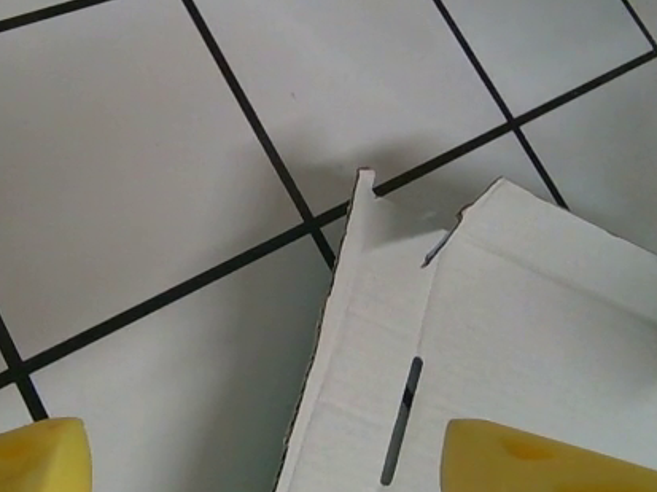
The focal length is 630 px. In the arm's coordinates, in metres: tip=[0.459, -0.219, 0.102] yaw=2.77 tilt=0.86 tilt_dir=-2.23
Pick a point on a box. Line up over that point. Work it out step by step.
Box: pixel (514, 360)
Going straight down, the gripper lands at: (161, 449)
Gap right in the picture: about 0.120 m
Gap up in the picture: about 0.028 m
Picture right, in the arm's axes = (cos(yaw), sin(yaw)) = (cos(2.77), sin(2.77)) = (-0.932, 0.363)
Picture up, in the arm's axes = (-sin(yaw), cos(yaw)) = (-0.363, -0.932)
Move = gap right * picture right + gap up * picture up = 0.120 * (-0.932, 0.363) + 0.028 * (-0.363, -0.932) = (-0.122, 0.017) m
Goal = tip + move = (0.459, -0.219) + (-0.122, 0.017) = (0.337, -0.202) m
Length of the move = sqrt((-0.122)^2 + 0.017^2) = 0.123 m
Lined up already (within 0.02 m)? 0.123 >= 0.02, so no
